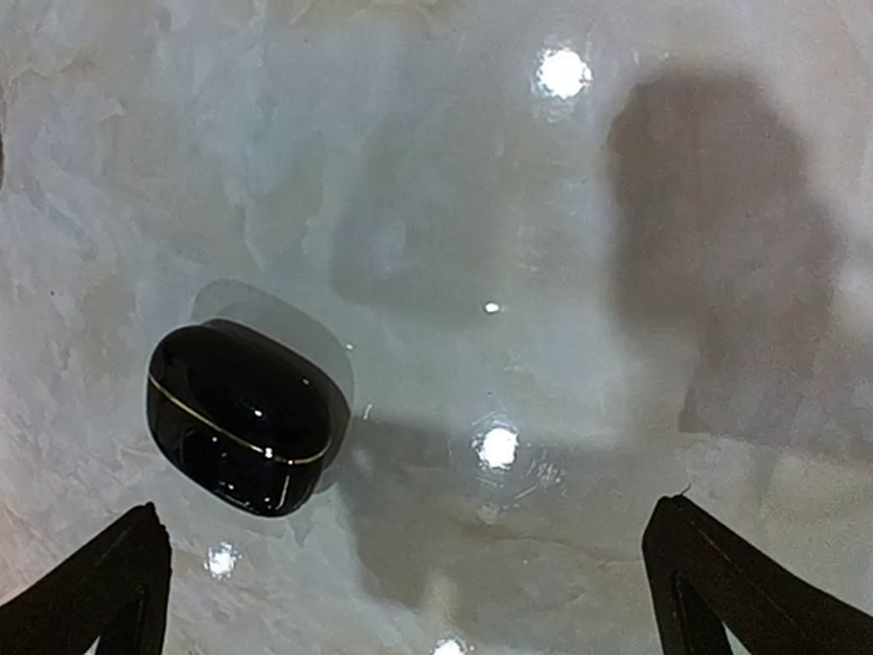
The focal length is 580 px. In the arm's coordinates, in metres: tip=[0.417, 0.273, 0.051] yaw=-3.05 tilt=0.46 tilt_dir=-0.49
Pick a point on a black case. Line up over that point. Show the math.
Black case: pixel (244, 415)
Where the gripper would land: (474, 438)
Offset right in the picture ≈ -0.048 m
Offset up in the picture ≈ 0.008 m
Picture right, in the arm's axes = (cos(yaw), sin(yaw)) = (cos(-3.05), sin(-3.05)) = (-0.996, -0.091)
Picture up, in the arm's axes = (-sin(yaw), cos(yaw)) = (0.091, -0.996)
Move = offset right × picture right + offset up × picture up = -0.048 × (-0.996, -0.091) + 0.008 × (0.091, -0.996) = (0.049, -0.004) m
New position = tip + move = (0.417, 0.273) + (0.049, -0.004) = (0.466, 0.269) m
Length of the move = √(0.049² + (-0.004)²) = 0.049 m
Already lined up (within 0.02 m)? 0.049 ≥ 0.02, so no
